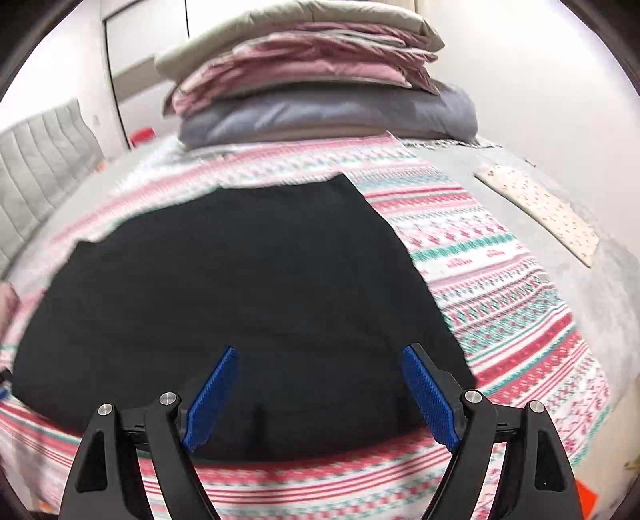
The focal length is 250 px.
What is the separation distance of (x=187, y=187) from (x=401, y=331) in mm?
530

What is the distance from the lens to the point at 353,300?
234mm

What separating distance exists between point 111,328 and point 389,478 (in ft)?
1.071

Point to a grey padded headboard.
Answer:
[36,176]

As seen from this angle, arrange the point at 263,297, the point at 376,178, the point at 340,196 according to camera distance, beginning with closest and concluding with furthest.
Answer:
the point at 263,297, the point at 340,196, the point at 376,178

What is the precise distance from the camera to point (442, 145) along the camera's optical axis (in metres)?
0.580

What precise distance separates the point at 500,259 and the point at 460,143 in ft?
1.827

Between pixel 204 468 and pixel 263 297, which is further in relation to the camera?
pixel 263 297

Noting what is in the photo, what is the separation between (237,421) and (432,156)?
0.655 m

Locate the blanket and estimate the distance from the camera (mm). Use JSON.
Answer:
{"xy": [500, 280], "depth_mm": 262}

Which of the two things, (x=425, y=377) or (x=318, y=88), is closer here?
(x=425, y=377)

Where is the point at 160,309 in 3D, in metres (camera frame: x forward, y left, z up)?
(0.236, 0.183, -0.031)

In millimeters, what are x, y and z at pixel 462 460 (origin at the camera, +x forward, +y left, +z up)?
(45, -37, -47)

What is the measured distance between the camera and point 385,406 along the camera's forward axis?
0.549 ft

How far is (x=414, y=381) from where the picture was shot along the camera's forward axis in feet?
0.323

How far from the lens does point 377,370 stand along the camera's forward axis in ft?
0.616

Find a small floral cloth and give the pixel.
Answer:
(548, 212)

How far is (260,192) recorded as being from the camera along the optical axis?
35.3cm

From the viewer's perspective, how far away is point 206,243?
0.291m

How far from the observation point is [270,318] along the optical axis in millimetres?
227
